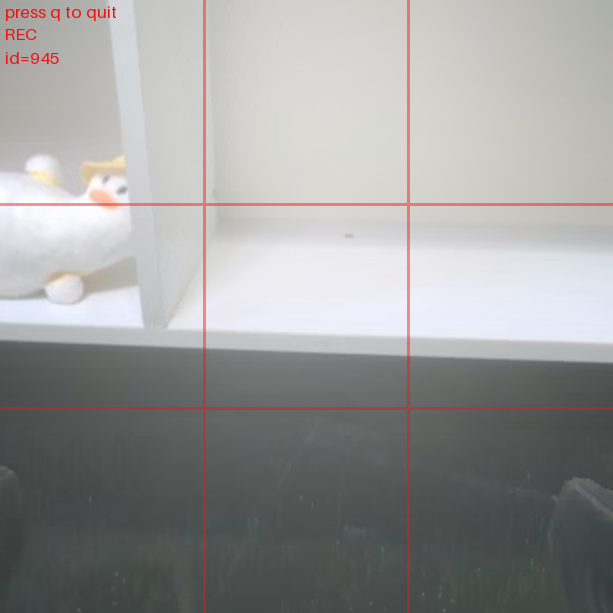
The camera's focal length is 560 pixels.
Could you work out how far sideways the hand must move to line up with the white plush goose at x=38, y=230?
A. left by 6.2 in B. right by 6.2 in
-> A
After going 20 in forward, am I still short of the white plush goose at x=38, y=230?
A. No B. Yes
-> A
